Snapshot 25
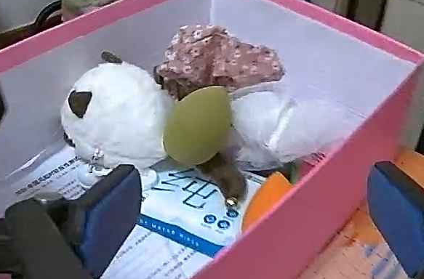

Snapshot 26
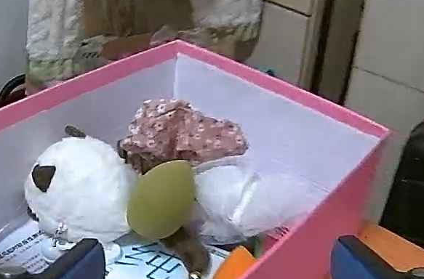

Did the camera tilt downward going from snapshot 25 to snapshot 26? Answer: no
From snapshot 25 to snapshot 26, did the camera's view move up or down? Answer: up
